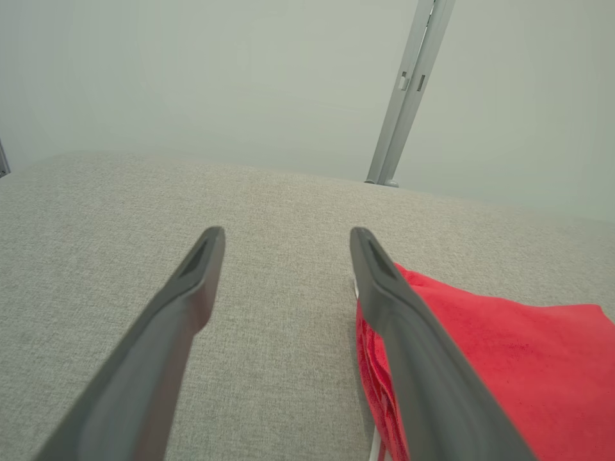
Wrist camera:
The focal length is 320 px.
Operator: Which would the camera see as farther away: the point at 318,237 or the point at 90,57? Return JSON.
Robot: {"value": "point at 90,57"}
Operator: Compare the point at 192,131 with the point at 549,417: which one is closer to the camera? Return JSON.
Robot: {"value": "point at 549,417"}
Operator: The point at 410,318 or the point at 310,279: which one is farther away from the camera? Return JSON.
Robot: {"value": "point at 310,279"}
